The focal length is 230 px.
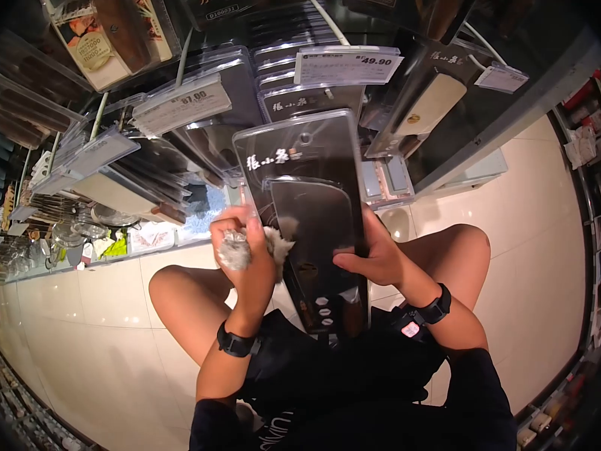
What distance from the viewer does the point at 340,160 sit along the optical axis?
0.23 m

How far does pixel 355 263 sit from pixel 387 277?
4.5cm

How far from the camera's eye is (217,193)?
705 millimetres

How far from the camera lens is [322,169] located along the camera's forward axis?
235 millimetres

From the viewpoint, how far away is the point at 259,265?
9.99 inches

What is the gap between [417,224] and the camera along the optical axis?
84.8 centimetres

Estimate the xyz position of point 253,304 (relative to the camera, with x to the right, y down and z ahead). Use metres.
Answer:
(-0.058, 0.097, 0.270)

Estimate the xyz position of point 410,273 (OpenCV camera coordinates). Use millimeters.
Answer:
(146, 63, 277)

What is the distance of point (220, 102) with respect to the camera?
16.7 cm

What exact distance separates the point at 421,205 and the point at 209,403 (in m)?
0.90

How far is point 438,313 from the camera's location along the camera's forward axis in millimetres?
279

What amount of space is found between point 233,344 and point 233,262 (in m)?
0.13

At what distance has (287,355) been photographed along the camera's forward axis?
0.38 m

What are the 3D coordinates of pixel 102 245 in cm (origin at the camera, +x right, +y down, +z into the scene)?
(-76.6, 7.9, 64.9)

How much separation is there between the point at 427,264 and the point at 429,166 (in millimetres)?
476

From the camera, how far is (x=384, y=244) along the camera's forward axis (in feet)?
0.90

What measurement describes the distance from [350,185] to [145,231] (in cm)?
75.2
